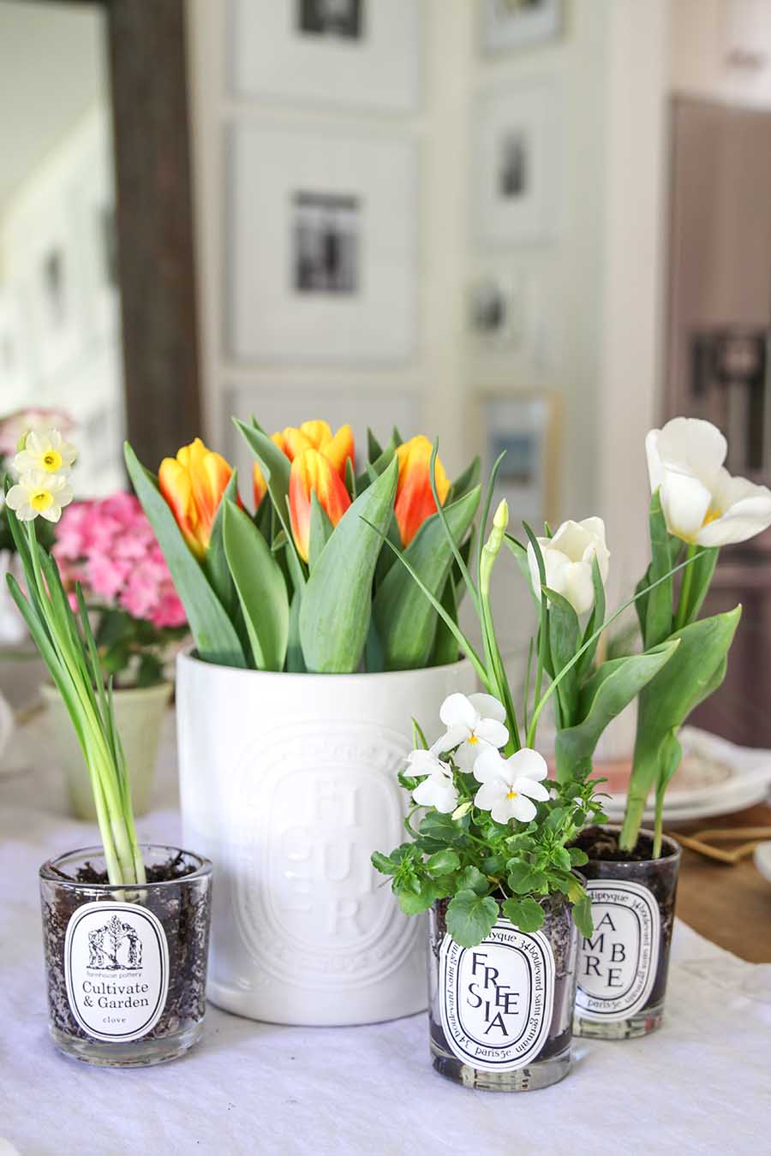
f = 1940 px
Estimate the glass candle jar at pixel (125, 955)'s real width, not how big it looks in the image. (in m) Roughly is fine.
0.08 metres
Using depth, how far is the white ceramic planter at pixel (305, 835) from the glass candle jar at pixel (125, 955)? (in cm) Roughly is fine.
11 centimetres
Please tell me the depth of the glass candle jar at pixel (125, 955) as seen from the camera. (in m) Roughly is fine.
0.91 metres
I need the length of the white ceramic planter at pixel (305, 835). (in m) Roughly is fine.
0.17 metres
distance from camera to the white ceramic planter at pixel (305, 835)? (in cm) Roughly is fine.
97 centimetres
